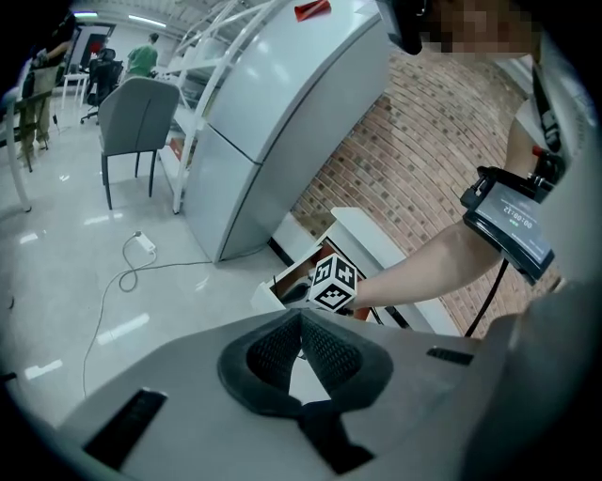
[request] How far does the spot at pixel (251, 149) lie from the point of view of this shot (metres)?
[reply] The distance between the lens and the spot at pixel (251, 149) is 0.445 metres.
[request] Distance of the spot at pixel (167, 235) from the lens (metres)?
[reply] From the lens, the spot at pixel (167, 235) is about 0.724 metres away.
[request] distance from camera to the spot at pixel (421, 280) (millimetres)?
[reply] Along the camera's viewing axis, the spot at pixel (421, 280) is 181 millimetres out.
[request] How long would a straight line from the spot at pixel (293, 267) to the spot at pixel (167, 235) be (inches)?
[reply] distance from the spot at pixel (293, 267) to the spot at pixel (167, 235) is roughly 35.7 inches
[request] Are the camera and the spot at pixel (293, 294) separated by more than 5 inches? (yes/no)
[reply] yes
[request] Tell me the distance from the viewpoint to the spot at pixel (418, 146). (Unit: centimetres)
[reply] Relative to the camera, the spot at pixel (418, 146) sits at a depth of 61.2 centimetres.
